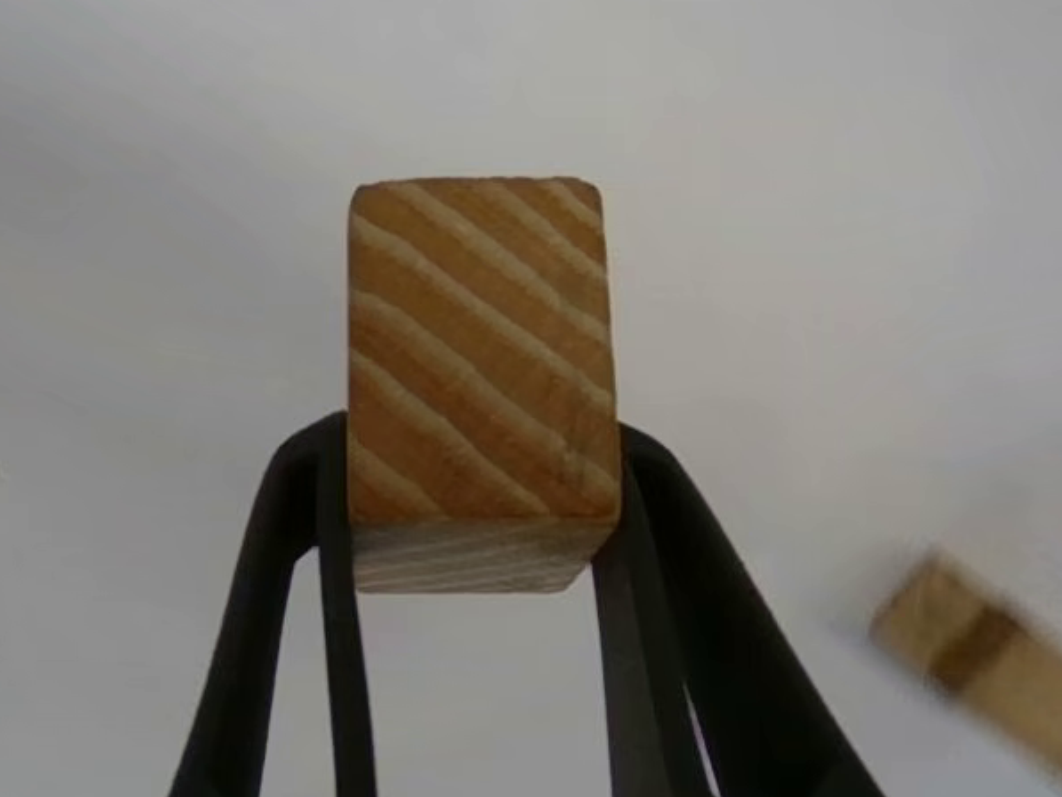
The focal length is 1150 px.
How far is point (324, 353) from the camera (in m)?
0.293
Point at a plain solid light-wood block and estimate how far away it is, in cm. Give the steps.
Location: (479, 365)
Opposite edges: (349, 386), (614, 386)
Size in pixels = 614 - 349 = 265 px
True size: about 2.5 cm
Depth = focal length * true size / size in pixels = 1150 * 2.5 / 265 = 10.8 cm
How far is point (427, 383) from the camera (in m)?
0.108
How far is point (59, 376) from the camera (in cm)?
28.6
